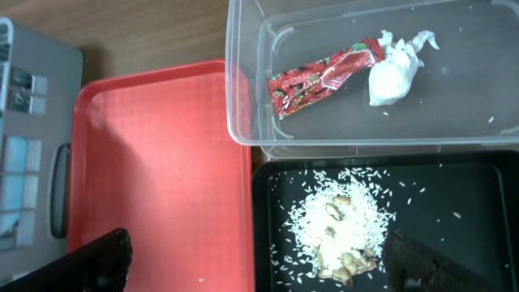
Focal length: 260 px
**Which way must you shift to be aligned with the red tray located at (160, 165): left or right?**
left

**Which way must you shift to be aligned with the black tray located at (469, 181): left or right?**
right

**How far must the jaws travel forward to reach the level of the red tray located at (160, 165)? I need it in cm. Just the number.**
26.2

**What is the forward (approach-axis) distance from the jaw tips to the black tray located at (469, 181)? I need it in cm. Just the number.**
16.4

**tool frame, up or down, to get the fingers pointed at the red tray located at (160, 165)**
down

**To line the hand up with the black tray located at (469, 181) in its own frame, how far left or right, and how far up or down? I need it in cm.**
right by 22.3 / down by 7.7

